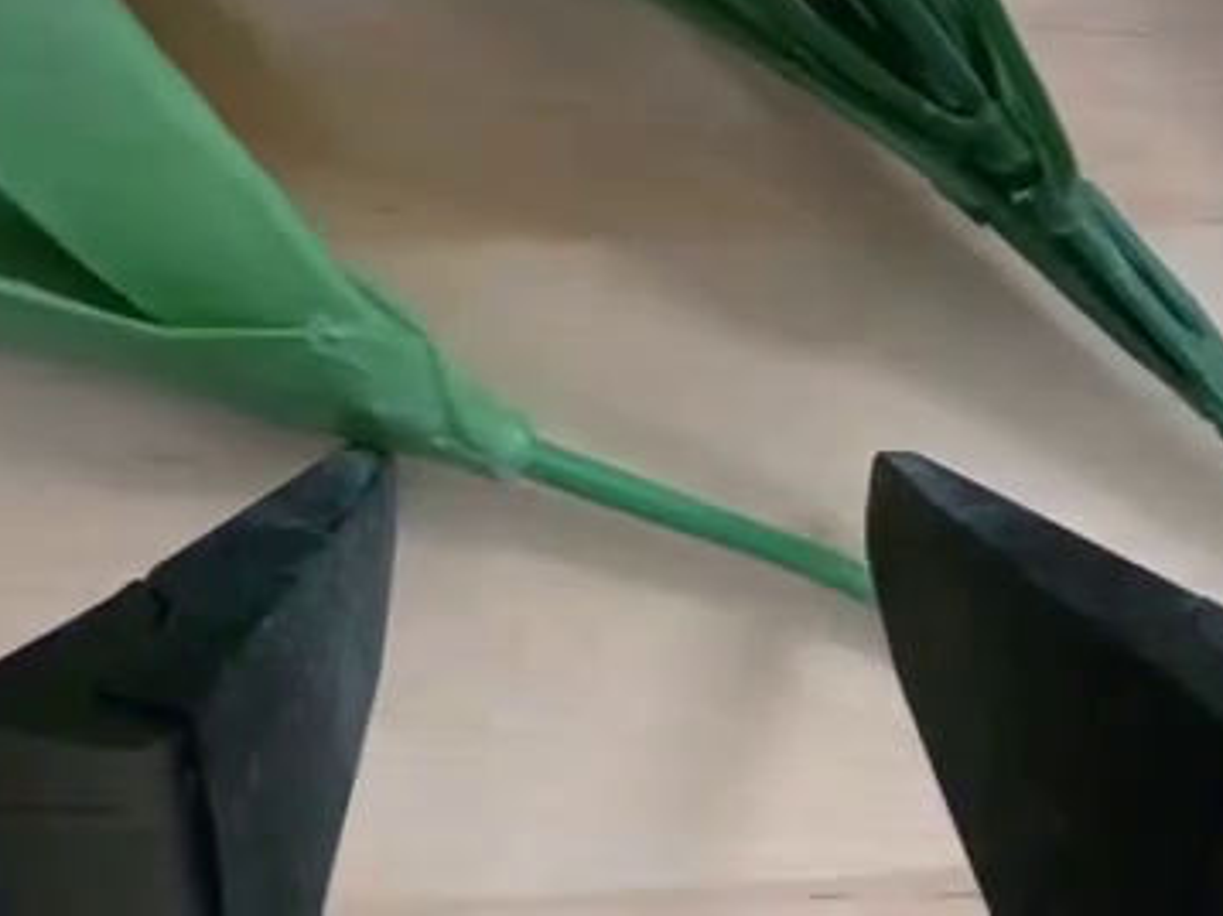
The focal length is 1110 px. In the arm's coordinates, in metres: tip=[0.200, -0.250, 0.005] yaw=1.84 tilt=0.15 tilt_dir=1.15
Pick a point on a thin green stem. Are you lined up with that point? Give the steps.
Thin green stem: at (691, 524)
Where the gripper would land: (636, 474)
Error right in the image ≈ 0.006 m
Error up in the image ≈ -0.007 m
Image right, in the arm's axes = (cos(yaw), sin(yaw)) = (cos(1.84), sin(1.84)) = (-0.266, 0.964)
Image up, in the arm's axes = (-sin(yaw), cos(yaw)) = (-0.964, -0.266)
Move = error right × image right + error up × image up = 0.006 × (-0.266, 0.964) + (-0.007) × (-0.964, -0.266) = (0.005, 0.008) m
Target = tip + move = (0.200, -0.250) + (0.005, 0.008) = (0.205, -0.242) m
Distance to move = √(0.005² + 0.008²) = 0.009 m
Lined up (within 0.02 m)? 0.009 < 0.02, so yes
